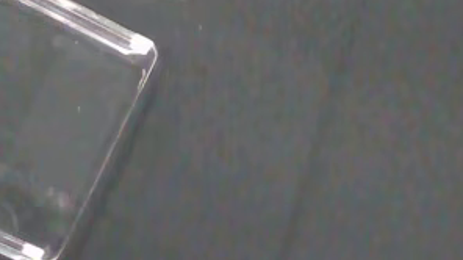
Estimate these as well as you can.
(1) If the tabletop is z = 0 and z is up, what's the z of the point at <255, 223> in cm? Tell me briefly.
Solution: Its height is 0.0cm.
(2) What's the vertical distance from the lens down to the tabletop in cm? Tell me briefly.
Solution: The camera is at 33.4cm.
